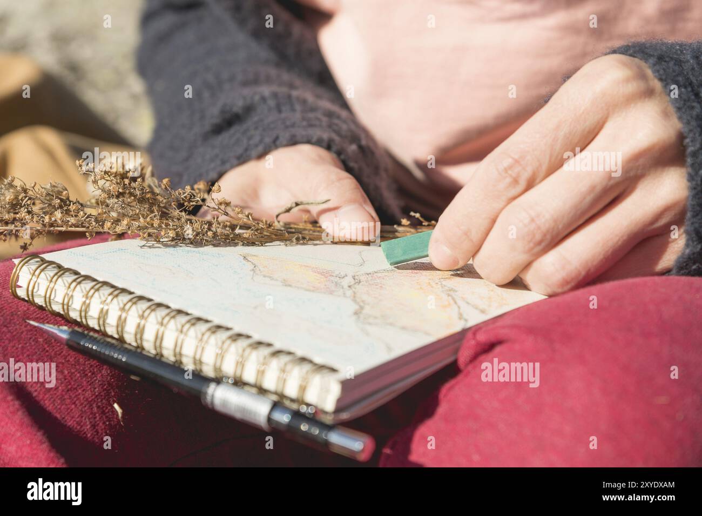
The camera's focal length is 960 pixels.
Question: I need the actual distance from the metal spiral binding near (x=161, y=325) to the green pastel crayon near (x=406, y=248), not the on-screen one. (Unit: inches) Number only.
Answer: 4.7

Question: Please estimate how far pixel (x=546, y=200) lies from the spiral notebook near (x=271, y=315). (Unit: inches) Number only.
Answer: 4.7

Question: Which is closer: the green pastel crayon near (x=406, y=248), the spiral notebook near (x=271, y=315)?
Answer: spiral notebook

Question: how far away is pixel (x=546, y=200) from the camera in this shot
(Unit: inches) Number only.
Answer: 15.2

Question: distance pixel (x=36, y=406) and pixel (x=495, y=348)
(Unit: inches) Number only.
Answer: 7.2

